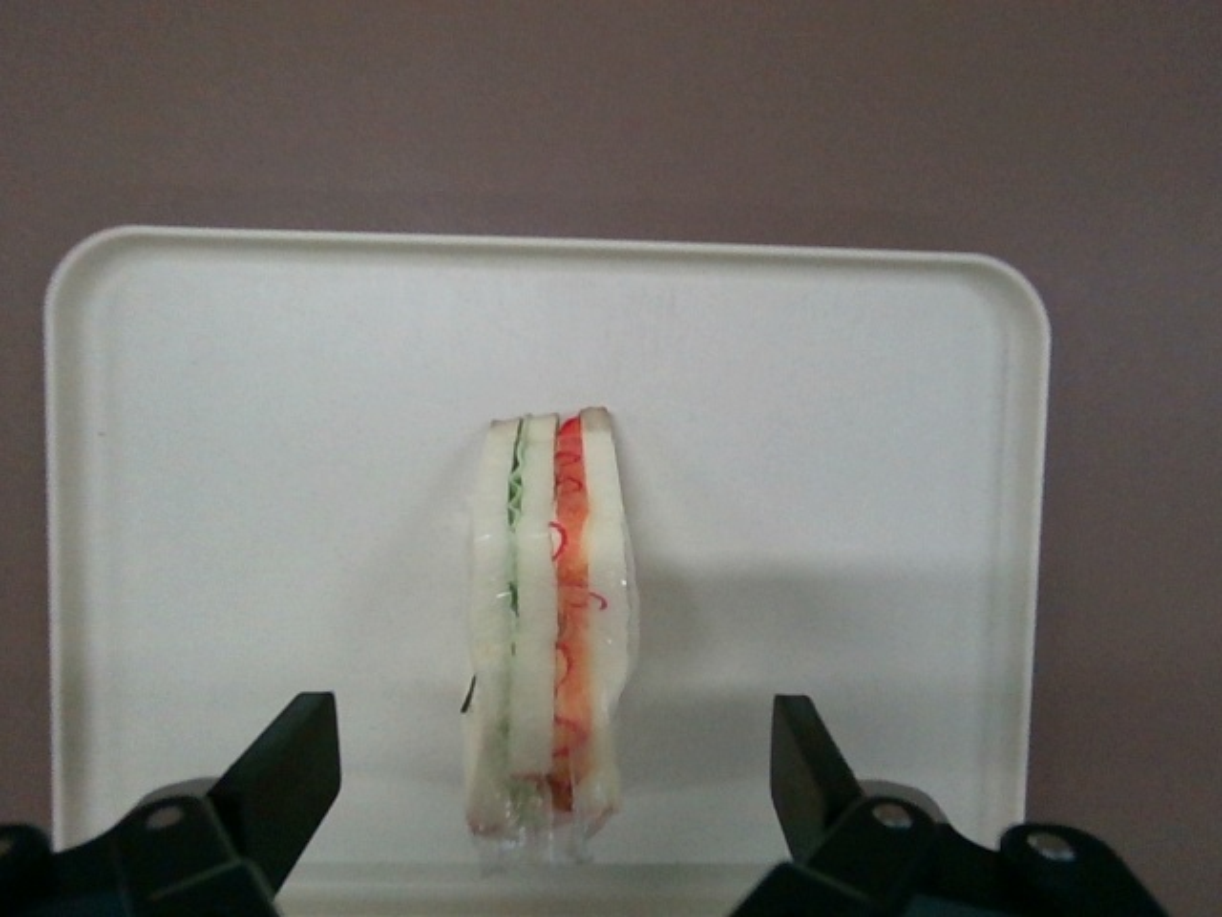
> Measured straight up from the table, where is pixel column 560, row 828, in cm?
It's 7.1cm up.
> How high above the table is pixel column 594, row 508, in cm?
It's 5.1cm up.
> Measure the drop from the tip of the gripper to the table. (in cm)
The drop is 12.5cm.
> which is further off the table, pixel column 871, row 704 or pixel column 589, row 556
Pixel column 589, row 556 is higher.
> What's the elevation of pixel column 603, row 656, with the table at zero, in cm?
Its height is 6.8cm.
